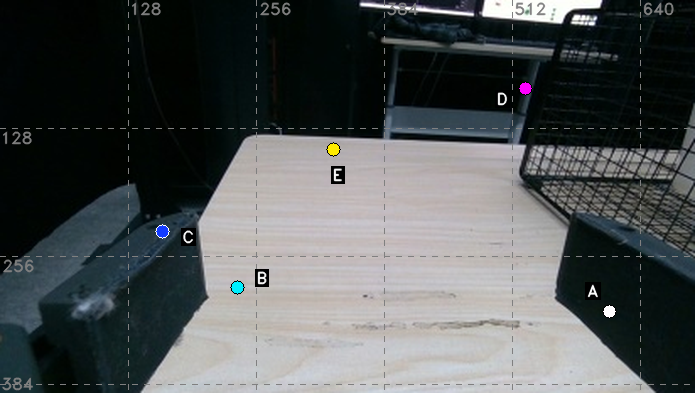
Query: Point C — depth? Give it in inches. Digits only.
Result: 2.9
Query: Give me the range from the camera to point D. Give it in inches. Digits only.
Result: 71.8
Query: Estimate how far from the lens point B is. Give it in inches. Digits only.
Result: 8.6
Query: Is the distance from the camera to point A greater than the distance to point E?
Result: No.
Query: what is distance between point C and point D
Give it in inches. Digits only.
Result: 81.0
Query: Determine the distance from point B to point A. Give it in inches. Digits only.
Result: 7.6
